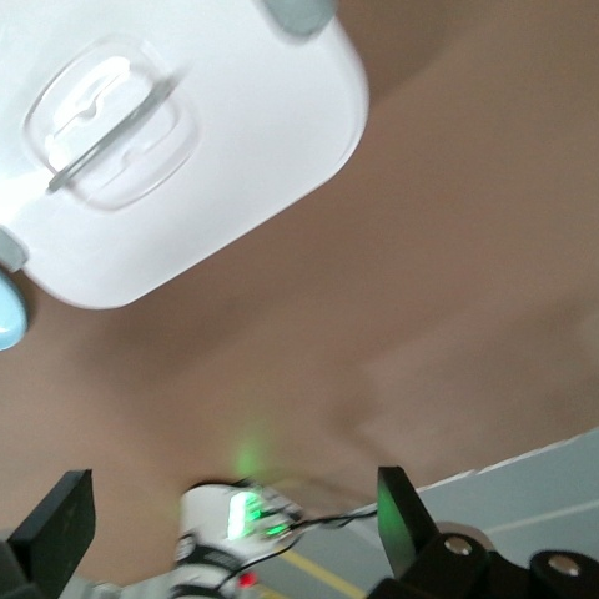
[request] How far ahead, along the approach direction, is the box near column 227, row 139 from the gripper fingers, in mm?
[reply] It's 198 millimetres.
[request] Operator question: is the box to the gripper's left in this view? Return a boolean.
[reply] true
[request] To have my jaws aim straight at the box, which way in my camera view: up or down?
[reply] Go up to aim at the box.
